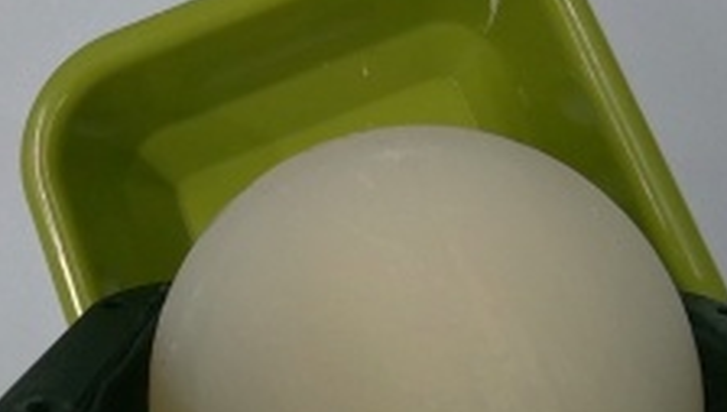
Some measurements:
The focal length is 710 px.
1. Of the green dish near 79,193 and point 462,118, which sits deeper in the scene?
point 462,118
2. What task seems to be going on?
A gripper seems to be holding a pale round object over or near a container, perhaps to place it there or lift it away.
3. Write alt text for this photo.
A smooth, pale rounded object between dark gripper fingers, with a glossy green container behind it.
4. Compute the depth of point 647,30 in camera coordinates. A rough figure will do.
15 cm
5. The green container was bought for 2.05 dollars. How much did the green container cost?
The green container cost 2.05 dollars.
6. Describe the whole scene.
A smooth, off-white rounded object fills the lower middle of the view, with dark gripper fingers on either side of it. Behind it is a shiny yellow-green container with rounded corners, resting on a plain pale surface.
